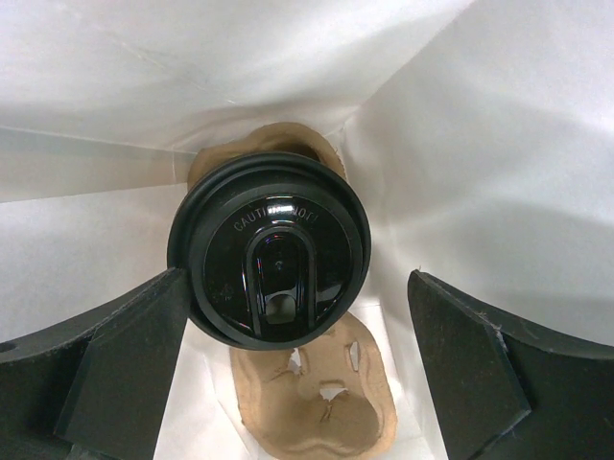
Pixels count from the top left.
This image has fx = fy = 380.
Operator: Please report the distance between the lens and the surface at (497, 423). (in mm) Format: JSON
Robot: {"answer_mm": 82}
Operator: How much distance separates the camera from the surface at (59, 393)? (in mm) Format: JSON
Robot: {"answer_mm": 69}
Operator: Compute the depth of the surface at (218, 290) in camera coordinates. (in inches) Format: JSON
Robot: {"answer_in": 6.3}
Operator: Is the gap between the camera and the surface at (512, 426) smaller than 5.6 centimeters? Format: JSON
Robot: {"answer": false}
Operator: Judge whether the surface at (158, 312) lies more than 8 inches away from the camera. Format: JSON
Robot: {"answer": false}
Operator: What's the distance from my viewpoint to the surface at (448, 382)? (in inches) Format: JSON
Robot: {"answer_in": 4.3}
